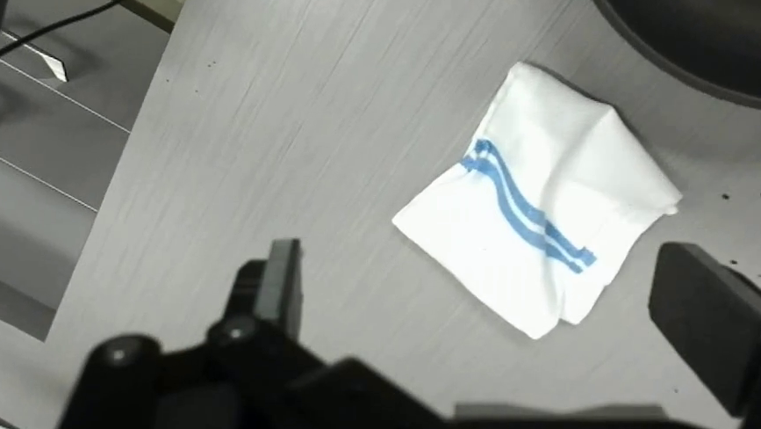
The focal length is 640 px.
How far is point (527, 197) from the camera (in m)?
0.452
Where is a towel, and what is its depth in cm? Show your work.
Location: (530, 218)
Opposite edges: (471, 139), (620, 268)
Size in the image = sqrt((620 - 471)**2 + (268 - 139)**2) = 197 px
True size ~ 14.8 cm
Distance from the camera = focal length * true size / size in the image = 640 * 14.8 / 197 = 48.1 cm
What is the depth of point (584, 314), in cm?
49.8
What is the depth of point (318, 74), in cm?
44.8
